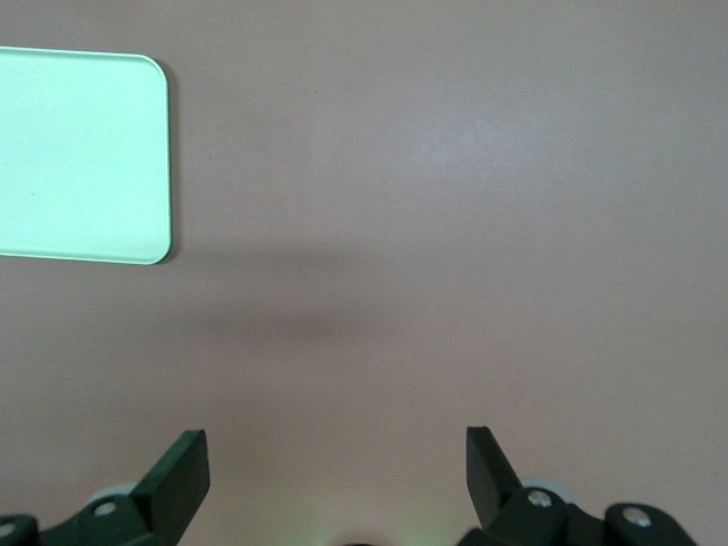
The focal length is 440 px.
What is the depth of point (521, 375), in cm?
61.1
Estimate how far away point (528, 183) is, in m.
0.562
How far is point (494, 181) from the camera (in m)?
0.564
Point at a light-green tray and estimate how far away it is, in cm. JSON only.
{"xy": [84, 125], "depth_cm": 56.7}
